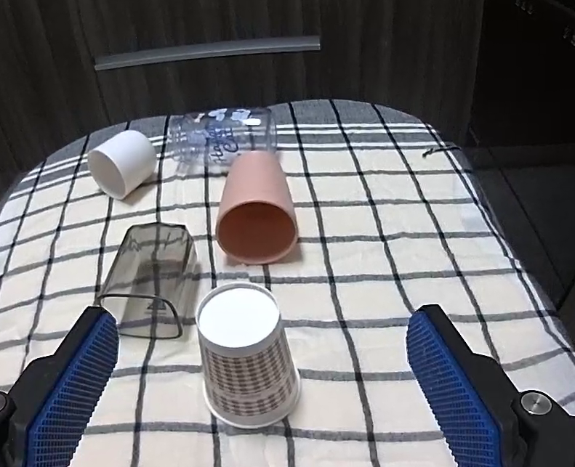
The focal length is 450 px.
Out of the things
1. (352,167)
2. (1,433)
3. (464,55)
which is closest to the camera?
(1,433)

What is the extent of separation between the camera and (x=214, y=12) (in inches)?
38.08

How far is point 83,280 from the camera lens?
41.7cm

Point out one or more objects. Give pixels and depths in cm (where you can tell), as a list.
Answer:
- checked paper cup [247,359]: 25.8 cm
- grey see-through square cup [150,279]
- black appliance [568,72]: 61.5 cm
- clear printed glass [223,137]
- pink cup [256,218]: 43.3 cm
- white cup [123,163]: 47.9 cm

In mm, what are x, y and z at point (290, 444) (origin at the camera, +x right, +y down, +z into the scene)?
(4, 151, 295)

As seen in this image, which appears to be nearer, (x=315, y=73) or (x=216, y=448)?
(x=216, y=448)

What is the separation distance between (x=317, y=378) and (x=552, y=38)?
703 mm

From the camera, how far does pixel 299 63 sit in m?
1.06

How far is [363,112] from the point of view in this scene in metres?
0.63

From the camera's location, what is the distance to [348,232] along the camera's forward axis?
453 mm

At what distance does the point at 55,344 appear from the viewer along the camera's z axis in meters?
0.36

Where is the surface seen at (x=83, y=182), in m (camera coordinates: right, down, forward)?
(-0.266, -0.064, 0.542)

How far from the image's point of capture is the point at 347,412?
311 millimetres

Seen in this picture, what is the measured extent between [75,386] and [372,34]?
3.546 ft

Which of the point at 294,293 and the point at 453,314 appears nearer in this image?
the point at 453,314

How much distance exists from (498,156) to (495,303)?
0.73 metres

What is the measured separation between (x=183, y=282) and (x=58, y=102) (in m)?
0.99

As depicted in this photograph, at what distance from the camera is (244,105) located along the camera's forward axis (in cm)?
113.9
